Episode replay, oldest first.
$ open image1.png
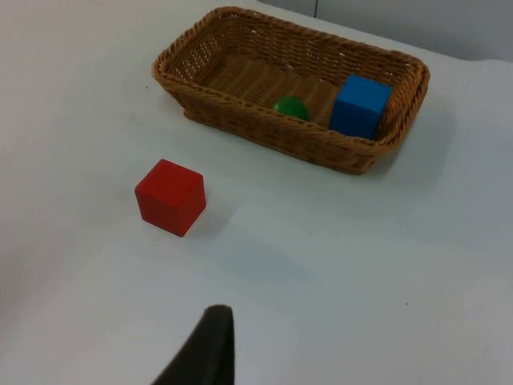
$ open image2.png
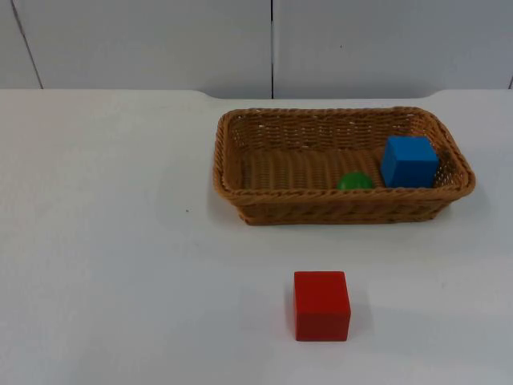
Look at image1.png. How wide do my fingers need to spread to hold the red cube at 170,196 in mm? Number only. 71
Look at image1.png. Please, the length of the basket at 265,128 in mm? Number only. 296
